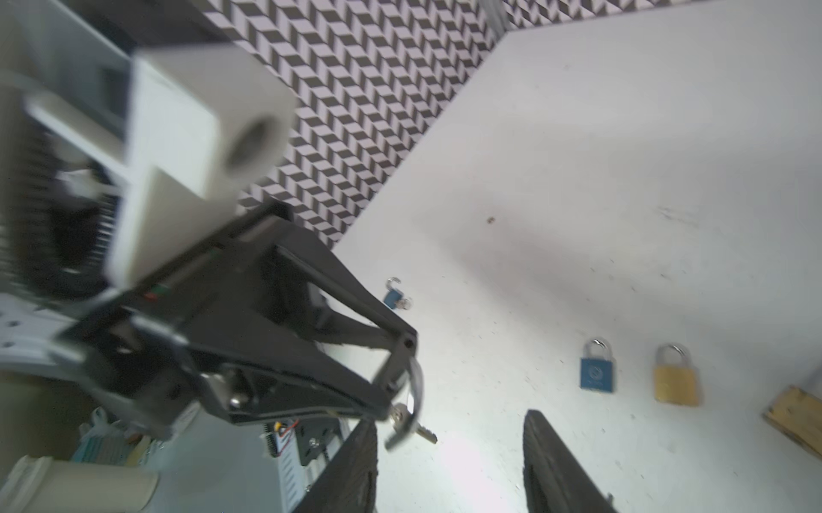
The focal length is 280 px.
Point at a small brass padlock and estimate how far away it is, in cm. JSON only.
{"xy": [674, 378], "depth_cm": 21.0}
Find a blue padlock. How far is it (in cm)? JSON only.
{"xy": [597, 367], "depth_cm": 24.0}
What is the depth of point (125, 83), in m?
0.062
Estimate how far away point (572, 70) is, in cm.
45.5
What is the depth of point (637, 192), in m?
0.301
